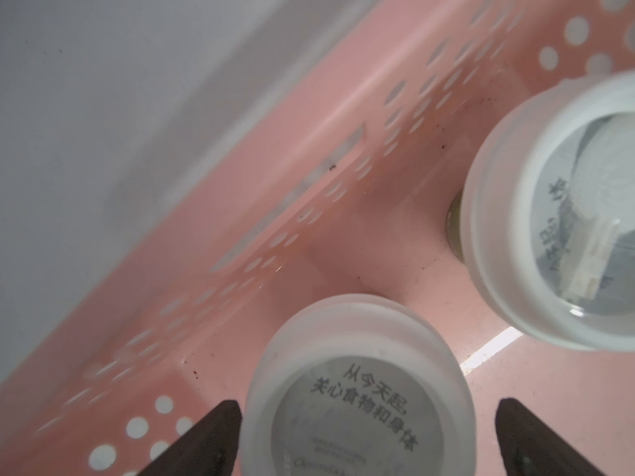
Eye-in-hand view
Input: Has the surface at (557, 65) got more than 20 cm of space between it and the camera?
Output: no
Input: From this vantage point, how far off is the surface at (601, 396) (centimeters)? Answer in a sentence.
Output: Seen from the camera, the surface at (601, 396) lies at a depth of 12.9 cm.
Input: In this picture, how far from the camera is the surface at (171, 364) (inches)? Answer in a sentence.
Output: From the viewpoint of this photo, the surface at (171, 364) is 6.1 in away.
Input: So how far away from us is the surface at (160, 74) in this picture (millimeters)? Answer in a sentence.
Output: The camera is separated from the surface at (160, 74) by 158 mm.
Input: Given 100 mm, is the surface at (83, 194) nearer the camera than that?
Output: no
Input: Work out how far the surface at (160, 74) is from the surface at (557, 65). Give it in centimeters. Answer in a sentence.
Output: Going straight from the surface at (160, 74) to the surface at (557, 65) covers 20.2 cm.
